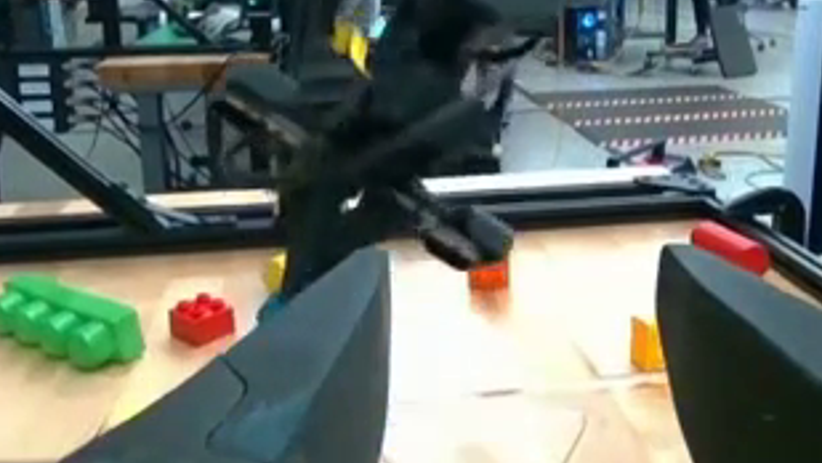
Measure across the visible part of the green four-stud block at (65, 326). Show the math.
Real span ≈ 4.8 cm
Edge pixels: (55, 357), (78, 292)
Span in pixels = √((78 - 55)² + (357 - 292)²) = 69 px
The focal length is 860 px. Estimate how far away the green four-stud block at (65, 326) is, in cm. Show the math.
Depth = focal length × real span / span in pixels = 860 × 4.8 / 69 = 59.8 cm
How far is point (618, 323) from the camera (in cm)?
59.3
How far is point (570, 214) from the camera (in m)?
0.823
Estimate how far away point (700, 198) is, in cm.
83.1
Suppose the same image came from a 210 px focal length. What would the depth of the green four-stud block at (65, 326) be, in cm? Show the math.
Depth = focal length × real span / span in pixels = 210 × 4.8 / 69 = 14.6 cm
